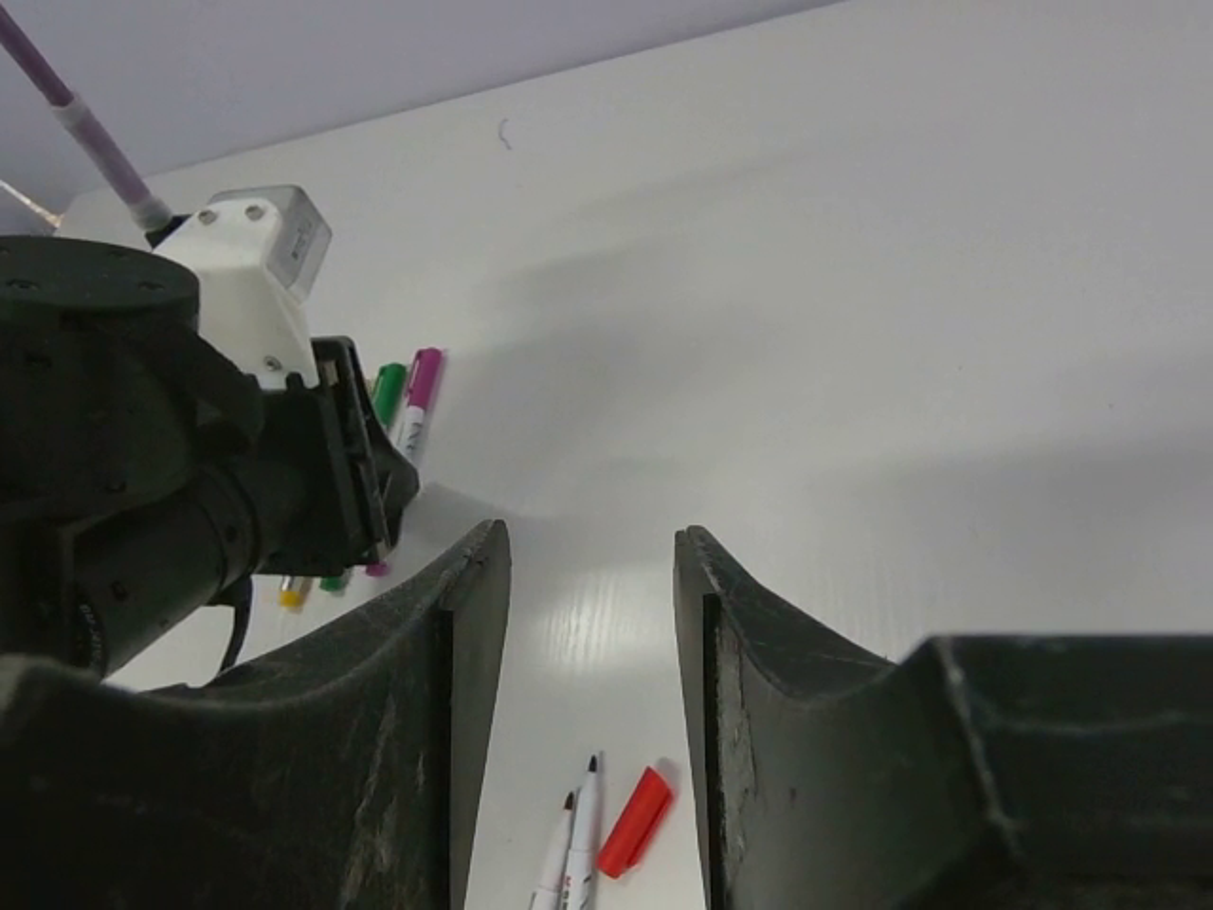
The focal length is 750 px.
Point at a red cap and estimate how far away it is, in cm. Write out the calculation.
Position in the image: (651, 800)
Endpoints: (609, 874), (662, 780)
Size in the image = √((662 − 609)² + (874 − 780)²) = 108 px
True size ≈ 4.0 cm
Depth = focal length × true size ÷ size in the image = 750 × 4.0 ÷ 108 = 27.8 cm
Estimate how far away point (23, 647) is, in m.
0.197
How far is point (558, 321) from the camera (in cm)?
43.5
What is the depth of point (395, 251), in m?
0.516
